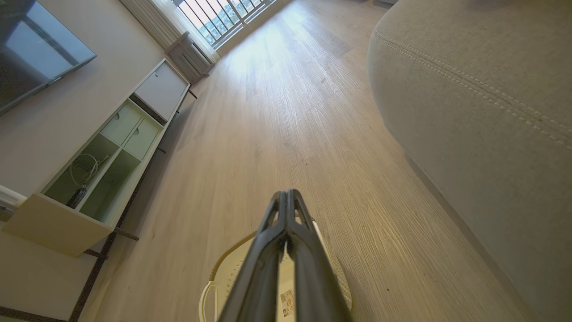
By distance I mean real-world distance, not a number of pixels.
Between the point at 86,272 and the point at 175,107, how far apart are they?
4.907 ft

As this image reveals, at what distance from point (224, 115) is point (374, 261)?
1.522 metres

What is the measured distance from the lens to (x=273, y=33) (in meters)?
2.532

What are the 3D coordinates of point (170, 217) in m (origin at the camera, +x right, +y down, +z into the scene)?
(-0.633, 0.314, 1.209)

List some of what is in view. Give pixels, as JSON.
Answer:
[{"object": "basket", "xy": [233, 270]}]

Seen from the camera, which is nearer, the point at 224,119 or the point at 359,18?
the point at 359,18

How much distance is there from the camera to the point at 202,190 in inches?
46.17

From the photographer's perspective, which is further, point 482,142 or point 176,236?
point 176,236

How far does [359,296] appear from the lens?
463 millimetres

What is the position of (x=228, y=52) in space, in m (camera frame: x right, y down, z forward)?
(-0.896, -1.684, 3.455)

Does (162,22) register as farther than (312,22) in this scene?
Yes

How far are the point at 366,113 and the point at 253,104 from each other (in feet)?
2.967

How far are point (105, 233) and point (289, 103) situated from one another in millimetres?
1194

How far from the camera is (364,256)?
50.7 cm

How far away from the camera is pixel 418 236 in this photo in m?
0.467

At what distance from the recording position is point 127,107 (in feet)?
5.394

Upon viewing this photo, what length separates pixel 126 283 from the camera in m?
1.056

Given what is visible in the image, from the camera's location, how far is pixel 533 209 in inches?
6.26
